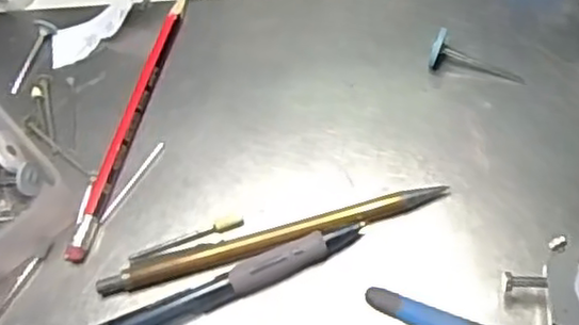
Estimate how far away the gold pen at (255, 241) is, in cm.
30.0
